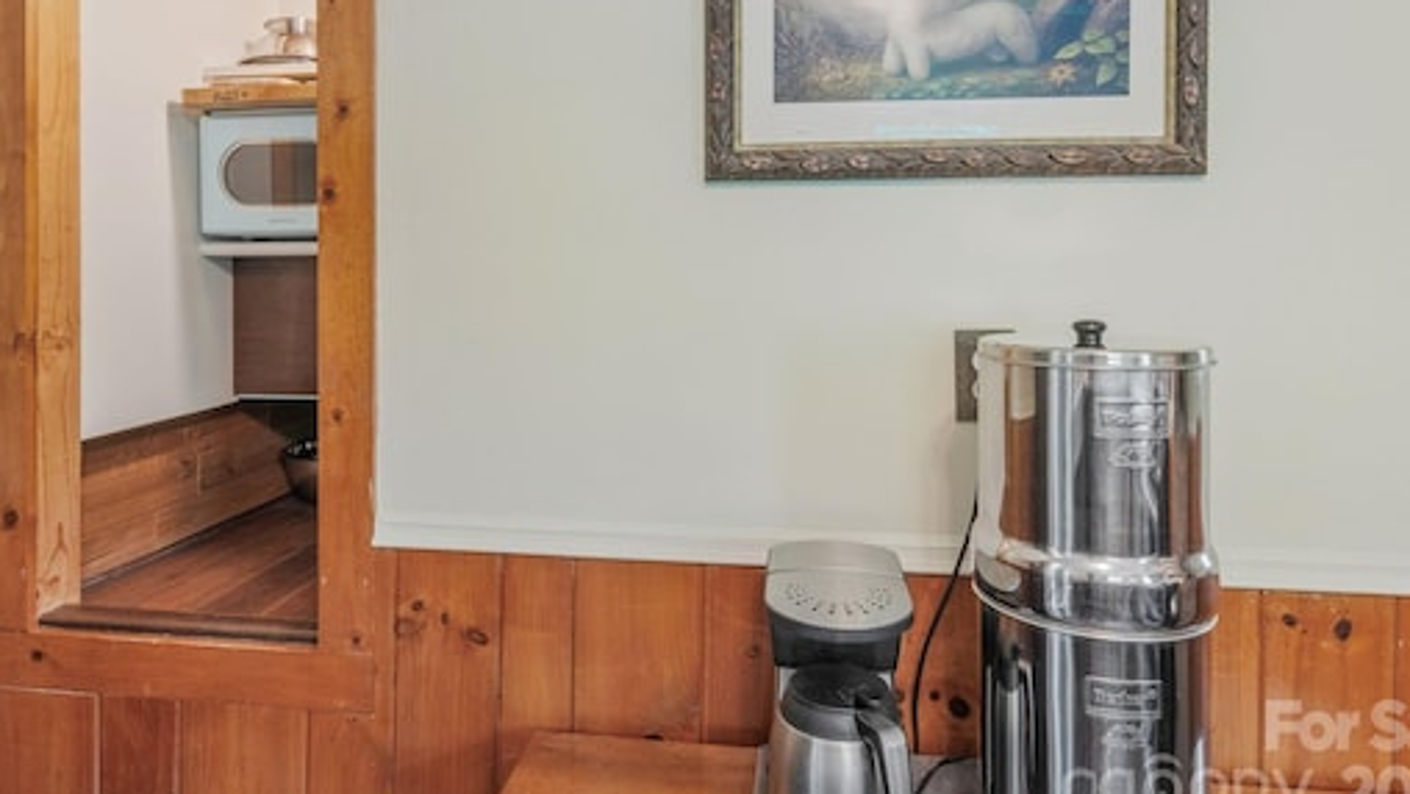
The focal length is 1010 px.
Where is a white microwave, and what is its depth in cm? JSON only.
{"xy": [259, 173], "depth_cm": 184.4}
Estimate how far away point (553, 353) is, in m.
1.382
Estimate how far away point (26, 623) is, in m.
1.466
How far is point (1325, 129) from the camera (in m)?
1.251
